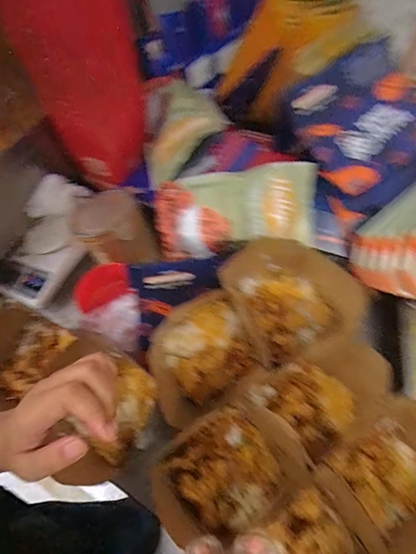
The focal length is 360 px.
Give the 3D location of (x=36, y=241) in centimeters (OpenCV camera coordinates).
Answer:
(-27.5, -5.6, 56.4)

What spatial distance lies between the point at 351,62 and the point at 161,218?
33.0 cm

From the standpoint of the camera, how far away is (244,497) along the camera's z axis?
0.379m

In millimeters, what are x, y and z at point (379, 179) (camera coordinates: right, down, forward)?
(219, -124, 462)

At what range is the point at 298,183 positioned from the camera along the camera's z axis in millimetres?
475

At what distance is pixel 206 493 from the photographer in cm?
37.1

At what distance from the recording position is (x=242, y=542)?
0.237 metres

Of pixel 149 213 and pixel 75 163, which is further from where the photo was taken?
pixel 75 163

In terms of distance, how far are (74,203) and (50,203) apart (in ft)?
0.127

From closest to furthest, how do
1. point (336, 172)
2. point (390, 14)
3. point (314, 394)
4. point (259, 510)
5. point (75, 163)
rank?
point (259, 510)
point (314, 394)
point (336, 172)
point (75, 163)
point (390, 14)

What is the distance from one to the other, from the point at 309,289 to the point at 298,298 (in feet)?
0.075

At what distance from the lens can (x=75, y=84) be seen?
0.357 metres

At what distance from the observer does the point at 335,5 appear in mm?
559

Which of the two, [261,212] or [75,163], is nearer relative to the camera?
[261,212]

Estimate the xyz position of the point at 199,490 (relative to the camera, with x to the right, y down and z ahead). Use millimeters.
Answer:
(-9, 220, 371)

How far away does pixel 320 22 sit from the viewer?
1.780 feet

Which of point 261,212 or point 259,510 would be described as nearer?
point 259,510

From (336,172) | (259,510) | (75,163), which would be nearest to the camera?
(259,510)

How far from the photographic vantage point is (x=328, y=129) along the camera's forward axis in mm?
486

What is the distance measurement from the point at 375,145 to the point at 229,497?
460mm

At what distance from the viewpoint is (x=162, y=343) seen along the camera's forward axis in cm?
43.4

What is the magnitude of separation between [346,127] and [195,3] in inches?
13.88

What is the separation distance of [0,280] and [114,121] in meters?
0.316
